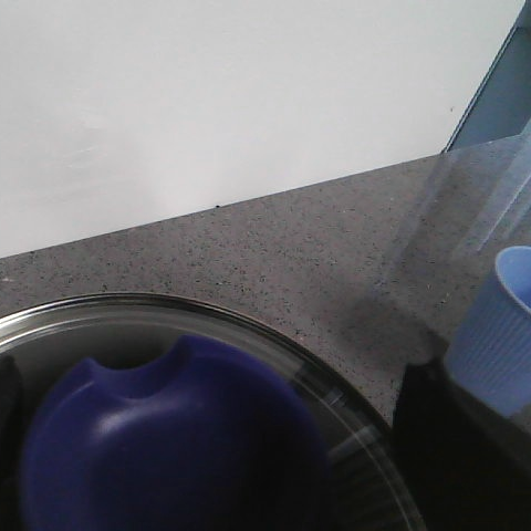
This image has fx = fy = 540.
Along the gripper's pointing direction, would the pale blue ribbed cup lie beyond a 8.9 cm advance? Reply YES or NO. YES
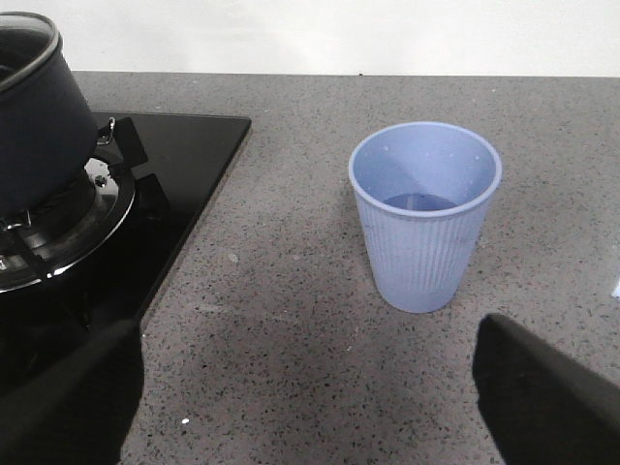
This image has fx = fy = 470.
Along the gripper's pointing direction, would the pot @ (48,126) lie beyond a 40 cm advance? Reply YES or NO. NO
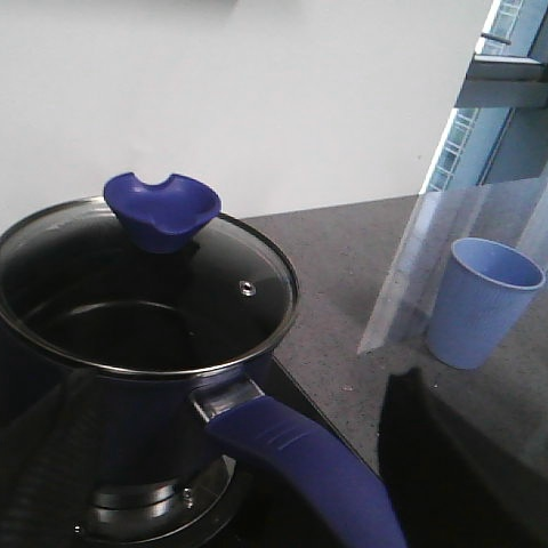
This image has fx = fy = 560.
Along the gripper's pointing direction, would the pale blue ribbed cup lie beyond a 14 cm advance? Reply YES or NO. YES
